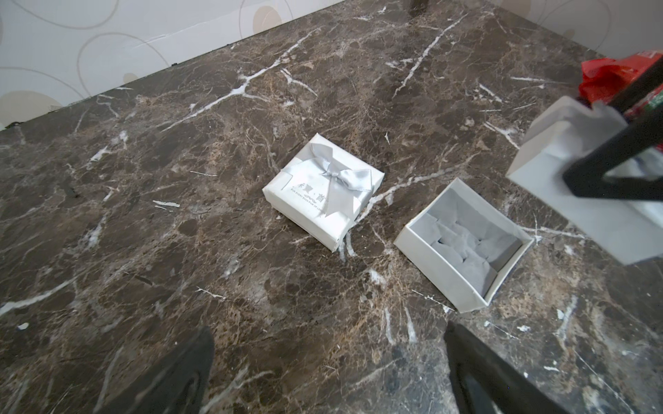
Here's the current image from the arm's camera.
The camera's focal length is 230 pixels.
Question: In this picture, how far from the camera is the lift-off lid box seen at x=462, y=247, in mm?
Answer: 181 millimeters.

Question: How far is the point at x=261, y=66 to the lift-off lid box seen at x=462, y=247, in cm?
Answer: 32.0 centimeters.

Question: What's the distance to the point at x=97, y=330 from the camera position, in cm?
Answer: 16.9 centimeters.

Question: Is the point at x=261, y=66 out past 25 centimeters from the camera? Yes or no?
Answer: Yes.

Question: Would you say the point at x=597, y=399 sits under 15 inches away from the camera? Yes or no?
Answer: Yes.

